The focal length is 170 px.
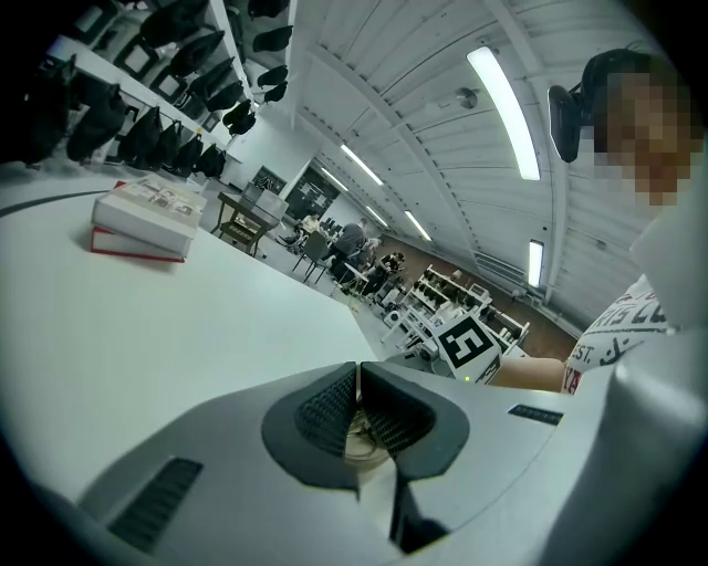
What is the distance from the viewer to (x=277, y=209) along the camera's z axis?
7.281 ft

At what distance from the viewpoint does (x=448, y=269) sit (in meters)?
4.07

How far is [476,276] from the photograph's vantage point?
3.66m

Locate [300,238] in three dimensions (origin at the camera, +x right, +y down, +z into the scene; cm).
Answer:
(-123.7, -95.4, 359.4)

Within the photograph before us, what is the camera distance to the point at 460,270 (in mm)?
3956

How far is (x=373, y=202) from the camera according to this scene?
478.8 centimetres

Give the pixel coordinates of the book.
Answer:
[143,216]

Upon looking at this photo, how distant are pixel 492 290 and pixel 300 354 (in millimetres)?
4477

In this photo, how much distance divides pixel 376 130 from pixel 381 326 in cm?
379.1

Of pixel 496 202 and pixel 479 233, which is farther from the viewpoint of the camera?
pixel 479 233

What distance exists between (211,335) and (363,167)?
155.20 inches

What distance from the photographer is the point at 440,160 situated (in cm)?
214.2

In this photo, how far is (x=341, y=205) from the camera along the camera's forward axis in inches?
176.36

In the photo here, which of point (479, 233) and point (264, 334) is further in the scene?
point (479, 233)

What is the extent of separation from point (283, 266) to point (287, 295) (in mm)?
2419

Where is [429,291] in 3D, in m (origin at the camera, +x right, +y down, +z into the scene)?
(1.931, 0.282, 4.115)

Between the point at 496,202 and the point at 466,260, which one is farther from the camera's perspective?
the point at 466,260

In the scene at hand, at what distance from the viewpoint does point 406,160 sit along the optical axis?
2.72 meters
